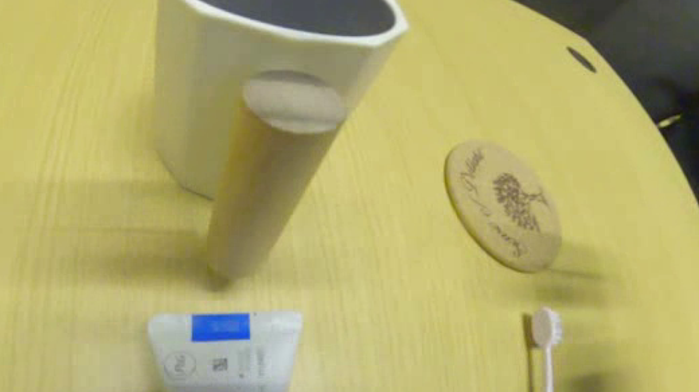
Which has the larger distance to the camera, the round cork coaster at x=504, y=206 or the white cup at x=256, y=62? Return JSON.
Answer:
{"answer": "round cork coaster"}
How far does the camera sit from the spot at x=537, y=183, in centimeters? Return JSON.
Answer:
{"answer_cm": 30.9}
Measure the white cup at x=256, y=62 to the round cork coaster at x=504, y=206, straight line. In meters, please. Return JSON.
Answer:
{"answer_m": 0.205}
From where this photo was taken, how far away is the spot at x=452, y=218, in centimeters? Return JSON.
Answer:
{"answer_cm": 24.9}
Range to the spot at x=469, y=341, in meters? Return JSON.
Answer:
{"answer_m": 0.210}
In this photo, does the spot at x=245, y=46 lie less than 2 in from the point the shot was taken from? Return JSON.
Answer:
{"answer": false}
